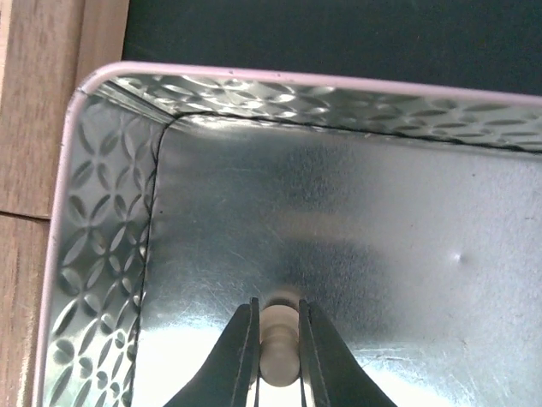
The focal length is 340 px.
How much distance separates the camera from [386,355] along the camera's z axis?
0.361 feet

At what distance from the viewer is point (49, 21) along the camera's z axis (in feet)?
0.313

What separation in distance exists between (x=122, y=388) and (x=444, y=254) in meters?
0.117

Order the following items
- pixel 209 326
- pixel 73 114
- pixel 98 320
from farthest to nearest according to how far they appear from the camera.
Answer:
pixel 209 326, pixel 98 320, pixel 73 114

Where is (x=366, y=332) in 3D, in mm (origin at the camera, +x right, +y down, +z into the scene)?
(31, 43, 110)

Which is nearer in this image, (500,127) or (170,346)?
(500,127)

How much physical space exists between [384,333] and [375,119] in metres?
0.069

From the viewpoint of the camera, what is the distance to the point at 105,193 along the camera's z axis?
8.8cm

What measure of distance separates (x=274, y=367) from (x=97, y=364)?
0.178 feet

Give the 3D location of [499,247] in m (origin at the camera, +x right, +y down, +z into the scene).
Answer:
(0.072, 0.014, 0.105)

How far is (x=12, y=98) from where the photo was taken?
9.7 cm

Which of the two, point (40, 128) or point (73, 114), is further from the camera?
point (40, 128)

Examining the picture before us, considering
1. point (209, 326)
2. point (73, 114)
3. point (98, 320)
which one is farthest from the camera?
point (209, 326)

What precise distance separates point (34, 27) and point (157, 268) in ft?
0.269

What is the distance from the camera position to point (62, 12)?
3.74 inches

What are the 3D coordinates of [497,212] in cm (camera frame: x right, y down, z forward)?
(7.2, 0.3, 10.5)

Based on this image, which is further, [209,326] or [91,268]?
[209,326]

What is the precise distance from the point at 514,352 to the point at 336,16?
0.403 ft

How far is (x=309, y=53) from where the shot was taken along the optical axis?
0.112 meters

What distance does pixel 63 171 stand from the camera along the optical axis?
71mm

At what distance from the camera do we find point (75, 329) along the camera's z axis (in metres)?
0.084

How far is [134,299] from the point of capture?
0.114 m

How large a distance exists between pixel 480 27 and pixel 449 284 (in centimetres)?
8.3
